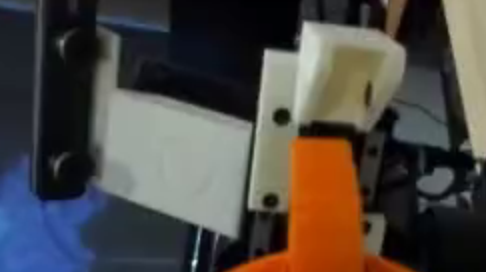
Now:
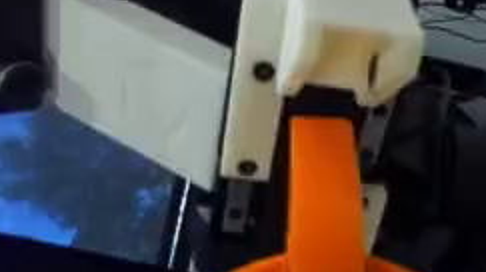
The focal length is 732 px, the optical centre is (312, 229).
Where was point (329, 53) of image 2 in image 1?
[332, 74]
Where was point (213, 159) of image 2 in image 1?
[239, 202]
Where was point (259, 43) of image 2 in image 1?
[278, 92]
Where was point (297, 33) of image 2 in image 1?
[307, 65]
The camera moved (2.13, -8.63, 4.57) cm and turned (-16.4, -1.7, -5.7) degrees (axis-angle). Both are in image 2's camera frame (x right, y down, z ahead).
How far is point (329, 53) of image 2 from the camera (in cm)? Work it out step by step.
Match in image 1: (332, 74)
Lens distortion: small
Corrected for the turn = (332, 74) rotated by (16.4, 1.7, 5.7) degrees = (386, -162)
Parallax in y = -162 − 53 = -215 px
Pixels from centre = -162 − 229 = -391 px
Depth = (focal length × move down − pixels from centre × move ahead) / parallax = (732 × (-8.63) − (-391) × 4.57) / (-215) = (-6317.16 − (-1786.87)) / (-215) = -4530.29 / (-215) = 21.1 cm
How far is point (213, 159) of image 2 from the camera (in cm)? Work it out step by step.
Match in image 1: (239, 202)
Lens distortion: small
Corrected for the turn = (239, 202) rotated by (16.4, 1.7, 5.7) degrees = (272, -22)
Parallax in y = -22 − 159 = -181 px
Pixels from centre = -22 − 229 = -251 px
Depth = (focal length × move down − pixels from centre × move ahead) / parallax = (732 × (-8.63) − (-251) × 4.57) / (-181) = (-6317.16 − (-1147.07)) / (-181) = -5170.09 / (-181) = 28.6 cm
